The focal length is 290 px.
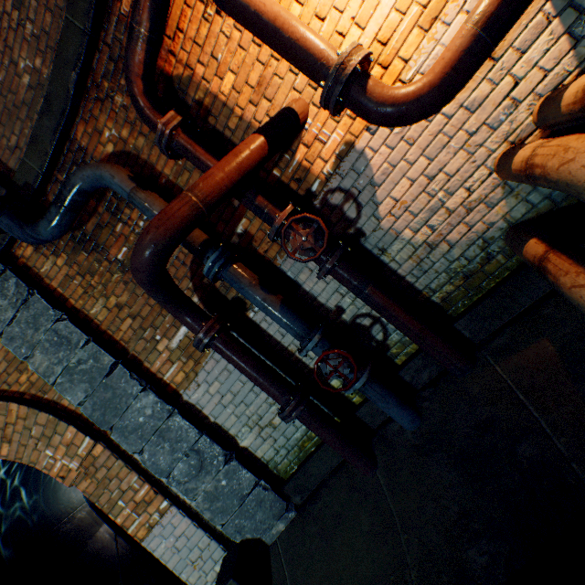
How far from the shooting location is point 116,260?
313cm

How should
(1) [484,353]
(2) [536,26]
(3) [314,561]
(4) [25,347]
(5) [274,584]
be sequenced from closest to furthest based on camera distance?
(2) [536,26] → (1) [484,353] → (3) [314,561] → (5) [274,584] → (4) [25,347]

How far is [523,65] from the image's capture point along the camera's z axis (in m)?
1.75

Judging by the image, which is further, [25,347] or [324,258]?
[25,347]

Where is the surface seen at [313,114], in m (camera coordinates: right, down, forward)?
(0.17, -1.38, 2.28)

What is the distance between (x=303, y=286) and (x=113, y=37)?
9.06 feet

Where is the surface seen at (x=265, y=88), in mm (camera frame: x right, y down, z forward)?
(-214, -1622, 2322)

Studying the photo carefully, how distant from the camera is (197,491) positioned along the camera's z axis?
3.02 meters

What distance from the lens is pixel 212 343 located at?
263 cm

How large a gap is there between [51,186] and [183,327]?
2.07 m

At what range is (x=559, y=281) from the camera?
135 cm

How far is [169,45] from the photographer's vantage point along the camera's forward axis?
2.45 m

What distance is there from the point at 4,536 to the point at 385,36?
10744mm

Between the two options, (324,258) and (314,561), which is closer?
(324,258)

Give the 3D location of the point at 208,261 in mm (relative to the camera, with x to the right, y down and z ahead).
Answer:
(-698, -256, 2441)

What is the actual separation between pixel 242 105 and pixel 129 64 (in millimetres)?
872

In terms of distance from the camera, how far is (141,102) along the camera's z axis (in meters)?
2.33

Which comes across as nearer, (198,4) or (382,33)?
(382,33)

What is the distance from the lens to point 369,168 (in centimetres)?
228

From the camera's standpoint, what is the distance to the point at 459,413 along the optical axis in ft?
7.31

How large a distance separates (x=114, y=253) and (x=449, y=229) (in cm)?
322

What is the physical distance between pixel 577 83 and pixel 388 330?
1.90 m

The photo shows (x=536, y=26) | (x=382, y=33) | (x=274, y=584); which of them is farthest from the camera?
(x=274, y=584)
